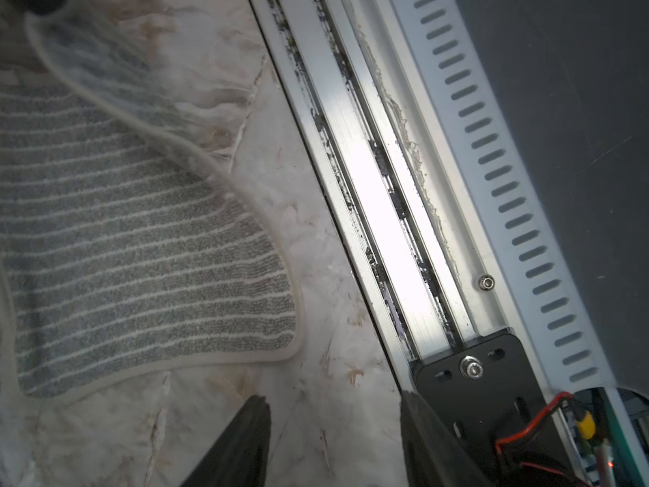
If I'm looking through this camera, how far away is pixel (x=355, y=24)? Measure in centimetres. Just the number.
19.8

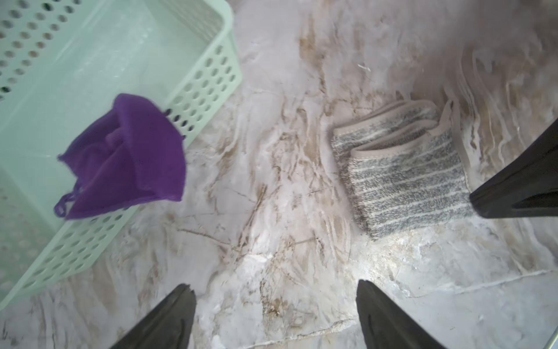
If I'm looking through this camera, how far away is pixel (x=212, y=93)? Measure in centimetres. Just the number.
21.4

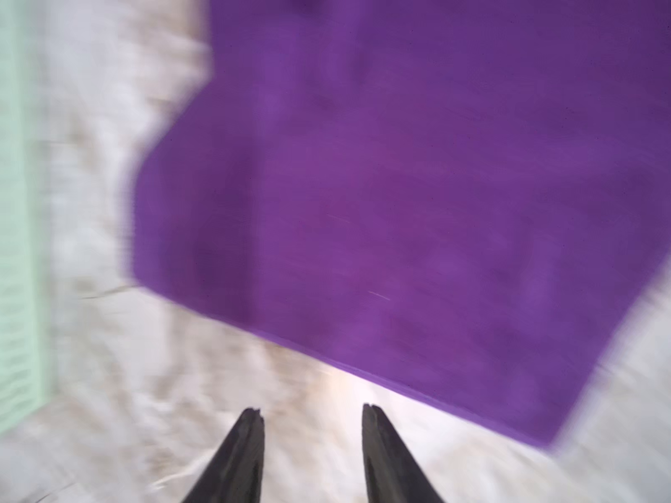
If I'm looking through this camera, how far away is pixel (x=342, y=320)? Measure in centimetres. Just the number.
16.9

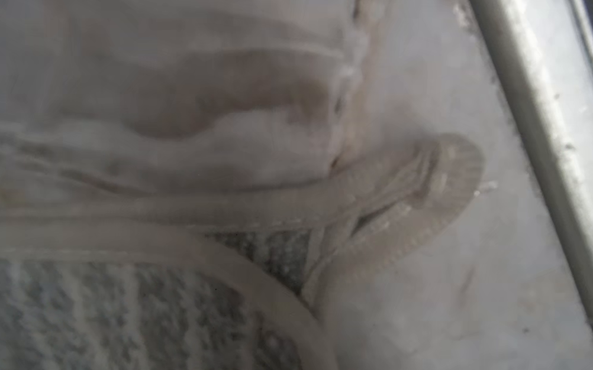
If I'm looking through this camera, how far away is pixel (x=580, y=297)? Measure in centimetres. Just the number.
7.3

